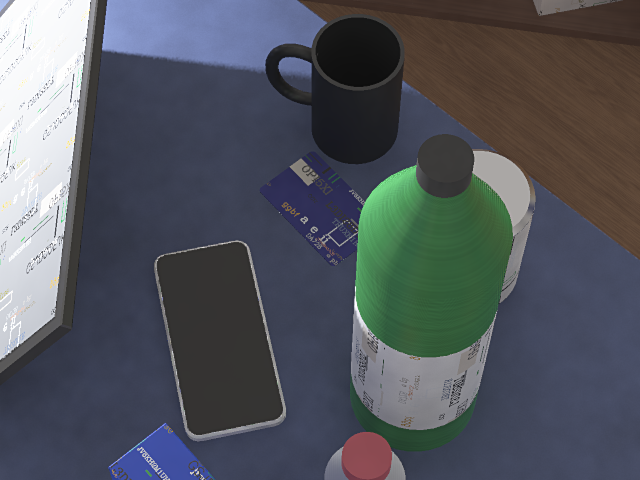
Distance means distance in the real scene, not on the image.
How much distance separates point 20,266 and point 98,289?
0.137 metres

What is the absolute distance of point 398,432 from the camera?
1062 millimetres

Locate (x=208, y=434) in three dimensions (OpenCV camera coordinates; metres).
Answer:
(-0.076, 0.133, 1.085)

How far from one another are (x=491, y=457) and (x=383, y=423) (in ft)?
0.274

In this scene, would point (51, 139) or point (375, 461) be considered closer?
point (375, 461)

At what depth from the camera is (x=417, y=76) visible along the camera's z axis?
2.164m

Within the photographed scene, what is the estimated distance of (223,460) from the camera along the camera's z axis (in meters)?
1.084

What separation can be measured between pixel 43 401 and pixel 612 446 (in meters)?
0.394

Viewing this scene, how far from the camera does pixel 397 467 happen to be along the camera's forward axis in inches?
38.32

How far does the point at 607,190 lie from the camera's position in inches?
81.85

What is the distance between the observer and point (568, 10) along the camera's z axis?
2.198 metres

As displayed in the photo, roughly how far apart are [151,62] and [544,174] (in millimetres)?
951

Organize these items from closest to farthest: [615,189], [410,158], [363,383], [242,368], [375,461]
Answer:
[375,461] < [363,383] < [242,368] < [410,158] < [615,189]

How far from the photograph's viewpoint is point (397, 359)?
3.163 ft

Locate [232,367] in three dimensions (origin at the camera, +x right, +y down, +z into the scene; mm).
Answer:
(-61, 89, 1109)

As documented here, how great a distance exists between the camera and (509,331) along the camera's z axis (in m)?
1.132

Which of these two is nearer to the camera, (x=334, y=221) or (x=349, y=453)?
(x=349, y=453)

